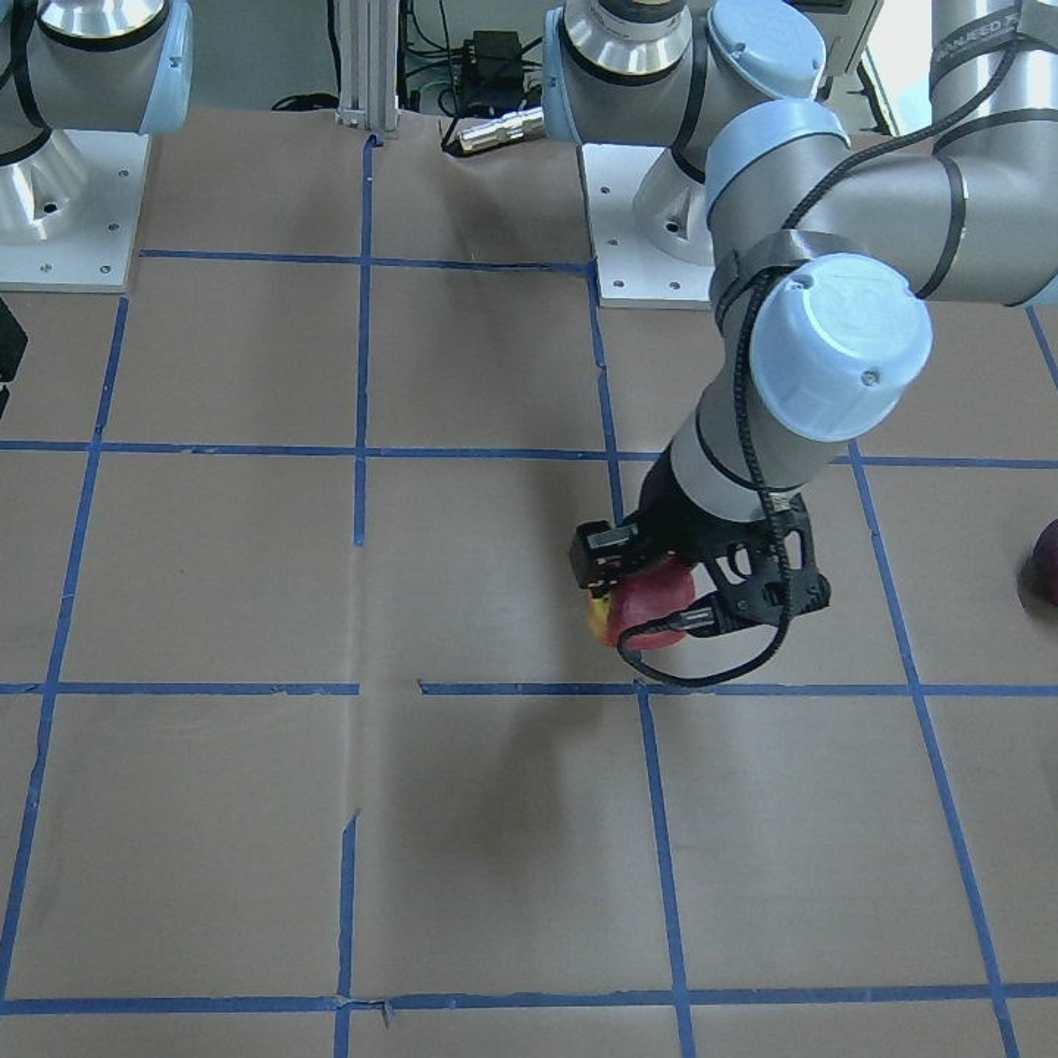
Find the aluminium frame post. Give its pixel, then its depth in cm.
(368, 30), 108.9 cm
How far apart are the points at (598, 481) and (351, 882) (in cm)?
42.9
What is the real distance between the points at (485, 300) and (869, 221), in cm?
58.9
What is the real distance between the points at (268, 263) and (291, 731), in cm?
51.9
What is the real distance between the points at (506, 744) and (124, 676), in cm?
32.0
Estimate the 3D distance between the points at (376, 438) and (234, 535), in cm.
16.7
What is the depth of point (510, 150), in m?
1.17
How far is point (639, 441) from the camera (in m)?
0.99
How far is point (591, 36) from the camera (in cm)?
89.5
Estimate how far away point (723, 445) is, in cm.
53.4
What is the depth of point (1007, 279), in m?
0.54
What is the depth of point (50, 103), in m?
0.93
